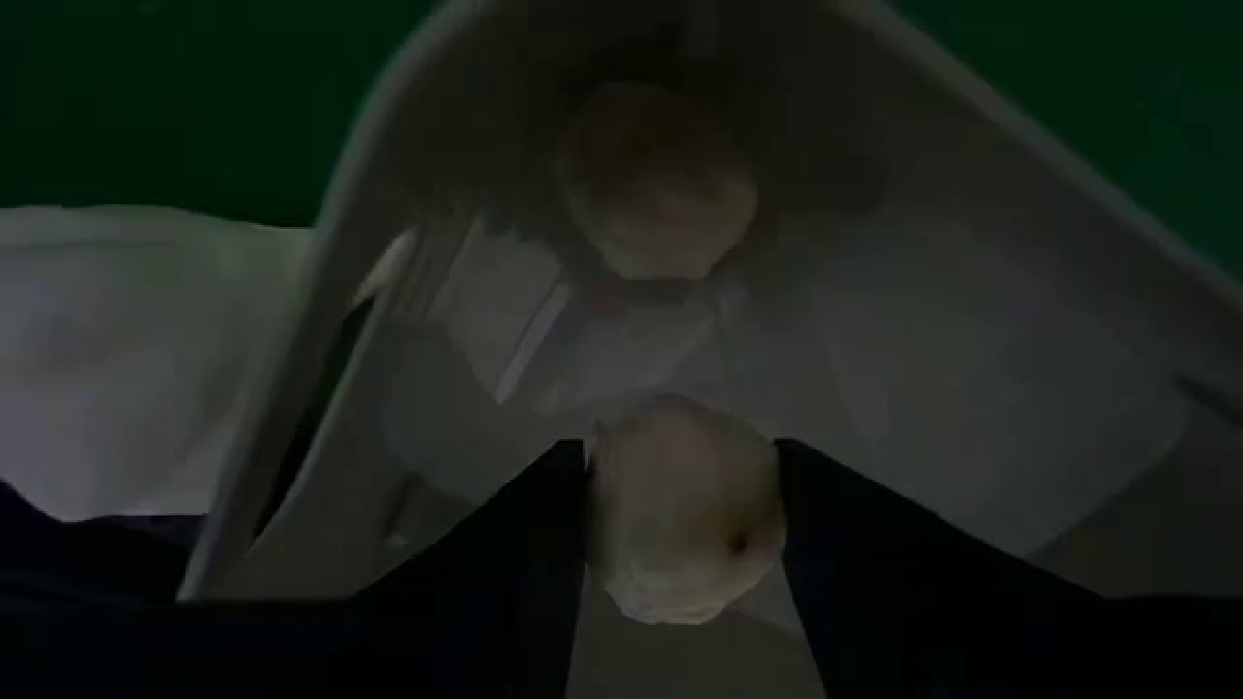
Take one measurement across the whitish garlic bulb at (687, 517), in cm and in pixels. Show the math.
Physical span: about 3.5 cm
Opposite edges: (687, 400), (687, 624)
Span in pixels = 624 - 400 = 224 px
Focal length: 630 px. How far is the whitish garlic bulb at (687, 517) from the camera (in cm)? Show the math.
Distance = focal length * physical span / span in pixels = 630 * 3.5 / 224 = 9.8 cm
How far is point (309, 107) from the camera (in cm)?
13.0
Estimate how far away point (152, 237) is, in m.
0.132
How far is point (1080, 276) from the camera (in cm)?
16.1
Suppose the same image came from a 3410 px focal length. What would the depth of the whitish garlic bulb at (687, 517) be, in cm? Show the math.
Distance = focal length * physical span / span in pixels = 3410 * 3.5 / 224 = 53.3 cm
